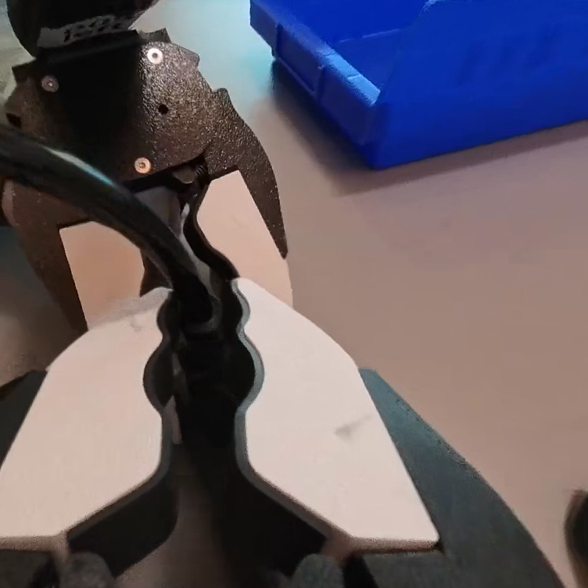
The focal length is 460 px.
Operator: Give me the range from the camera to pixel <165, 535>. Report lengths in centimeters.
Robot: 7.1 cm.
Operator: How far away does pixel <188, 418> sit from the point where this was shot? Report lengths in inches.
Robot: 6.7 in.
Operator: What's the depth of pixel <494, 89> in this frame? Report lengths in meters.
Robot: 0.310 m.
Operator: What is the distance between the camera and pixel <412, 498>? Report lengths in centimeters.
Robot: 7.2 cm.
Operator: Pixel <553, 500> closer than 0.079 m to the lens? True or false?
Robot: False.
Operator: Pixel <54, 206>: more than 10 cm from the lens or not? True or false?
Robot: True.
